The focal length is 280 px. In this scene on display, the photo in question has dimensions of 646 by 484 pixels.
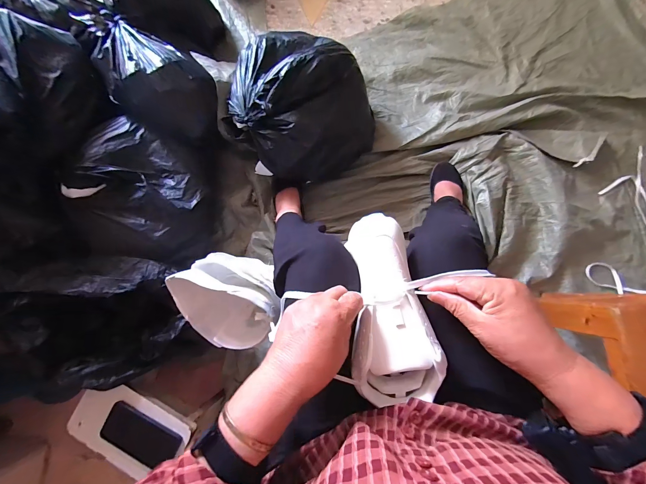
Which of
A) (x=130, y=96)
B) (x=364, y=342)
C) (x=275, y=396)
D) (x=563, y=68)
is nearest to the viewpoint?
(x=275, y=396)

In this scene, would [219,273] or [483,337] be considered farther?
[219,273]

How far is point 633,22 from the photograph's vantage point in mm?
890

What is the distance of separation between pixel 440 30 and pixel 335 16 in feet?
1.193

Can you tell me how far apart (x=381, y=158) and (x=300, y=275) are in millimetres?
599

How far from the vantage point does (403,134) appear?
838mm

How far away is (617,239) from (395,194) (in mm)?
622

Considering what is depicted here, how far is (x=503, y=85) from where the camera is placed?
2.877 ft

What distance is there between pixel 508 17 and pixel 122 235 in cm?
139.8

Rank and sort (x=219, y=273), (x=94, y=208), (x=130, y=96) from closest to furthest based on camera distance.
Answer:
(x=219, y=273)
(x=130, y=96)
(x=94, y=208)

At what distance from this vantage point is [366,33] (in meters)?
0.954

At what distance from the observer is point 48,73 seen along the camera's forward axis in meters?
0.652

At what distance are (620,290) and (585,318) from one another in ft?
1.755

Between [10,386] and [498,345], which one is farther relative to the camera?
[10,386]

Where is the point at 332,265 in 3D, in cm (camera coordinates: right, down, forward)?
(1.3, 3.3, 38.5)

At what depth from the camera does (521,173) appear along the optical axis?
2.676 ft

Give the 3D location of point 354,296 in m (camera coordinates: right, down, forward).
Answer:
(0.036, 0.062, 0.313)

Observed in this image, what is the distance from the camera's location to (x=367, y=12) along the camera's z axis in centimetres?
96.1

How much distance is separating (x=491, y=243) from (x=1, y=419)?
139.8cm

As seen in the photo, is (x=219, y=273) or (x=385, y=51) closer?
(x=219, y=273)

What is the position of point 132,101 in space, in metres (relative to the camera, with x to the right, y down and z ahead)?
(-0.470, -0.346, 0.683)

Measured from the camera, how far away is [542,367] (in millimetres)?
251

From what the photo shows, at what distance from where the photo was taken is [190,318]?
567 millimetres
